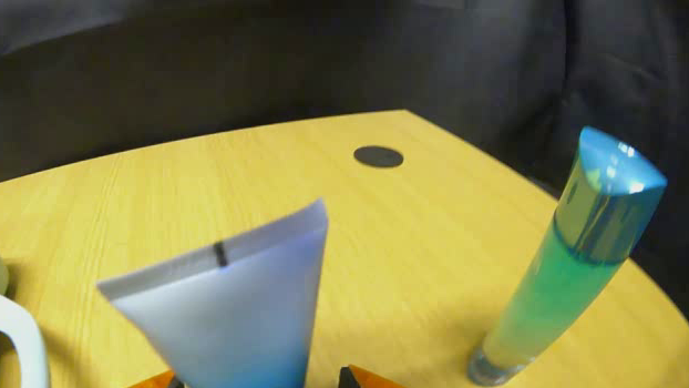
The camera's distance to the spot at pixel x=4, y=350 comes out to 119 mm.
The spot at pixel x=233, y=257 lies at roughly 59 mm from the camera.
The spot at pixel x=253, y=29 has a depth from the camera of 376 mm.
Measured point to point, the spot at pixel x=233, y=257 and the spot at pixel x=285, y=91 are 422 mm apart.
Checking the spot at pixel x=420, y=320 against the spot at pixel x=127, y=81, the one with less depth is the spot at pixel x=420, y=320.
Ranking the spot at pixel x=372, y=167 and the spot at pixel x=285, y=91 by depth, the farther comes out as the spot at pixel x=285, y=91.
